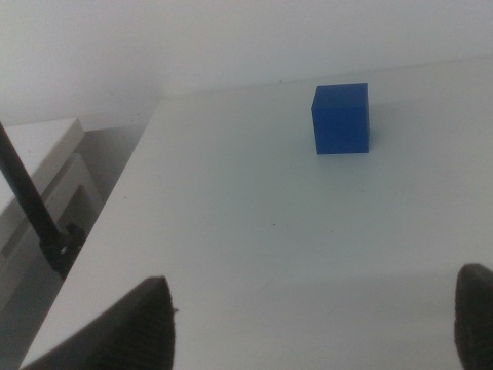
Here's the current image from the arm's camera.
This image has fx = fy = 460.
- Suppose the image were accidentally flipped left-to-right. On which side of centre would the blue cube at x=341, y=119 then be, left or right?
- left
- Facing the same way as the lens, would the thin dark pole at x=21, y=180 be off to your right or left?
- left
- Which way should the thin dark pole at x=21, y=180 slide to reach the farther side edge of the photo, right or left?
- right
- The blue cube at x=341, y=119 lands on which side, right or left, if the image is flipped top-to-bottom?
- right
